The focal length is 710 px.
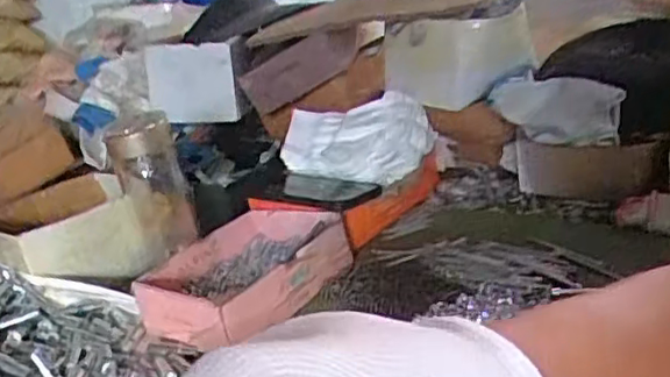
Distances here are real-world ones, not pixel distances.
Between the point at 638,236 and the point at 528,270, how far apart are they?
10.9cm

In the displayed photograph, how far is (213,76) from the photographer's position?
2.778 ft

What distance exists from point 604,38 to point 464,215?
0.751 feet

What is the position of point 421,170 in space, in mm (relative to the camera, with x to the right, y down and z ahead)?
(96, -20, 786)

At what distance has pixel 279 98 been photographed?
0.88 m

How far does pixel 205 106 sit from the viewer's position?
896mm

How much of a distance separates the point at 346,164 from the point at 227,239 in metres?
0.15

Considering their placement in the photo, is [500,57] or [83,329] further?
[500,57]

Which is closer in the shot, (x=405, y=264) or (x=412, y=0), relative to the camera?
(x=405, y=264)

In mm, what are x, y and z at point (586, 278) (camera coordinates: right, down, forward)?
(217, 78, 608)

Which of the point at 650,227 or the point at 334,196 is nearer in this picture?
the point at 650,227

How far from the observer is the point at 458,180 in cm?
80.6

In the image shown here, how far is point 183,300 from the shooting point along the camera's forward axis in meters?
0.62

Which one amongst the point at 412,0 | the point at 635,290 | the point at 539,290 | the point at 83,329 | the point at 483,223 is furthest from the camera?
the point at 412,0

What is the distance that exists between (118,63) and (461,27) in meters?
0.51

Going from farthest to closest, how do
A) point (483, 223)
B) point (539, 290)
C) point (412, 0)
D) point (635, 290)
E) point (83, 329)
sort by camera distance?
1. point (412, 0)
2. point (483, 223)
3. point (83, 329)
4. point (539, 290)
5. point (635, 290)

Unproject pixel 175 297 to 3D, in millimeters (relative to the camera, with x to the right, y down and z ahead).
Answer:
(-141, 96, 623)

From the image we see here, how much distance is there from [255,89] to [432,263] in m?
0.34

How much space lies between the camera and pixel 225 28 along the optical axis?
1.19 metres

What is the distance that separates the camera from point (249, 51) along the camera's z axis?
0.85 m

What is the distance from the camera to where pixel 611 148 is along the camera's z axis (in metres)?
0.71

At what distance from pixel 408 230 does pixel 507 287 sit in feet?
0.56

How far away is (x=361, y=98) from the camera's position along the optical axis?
2.838 ft
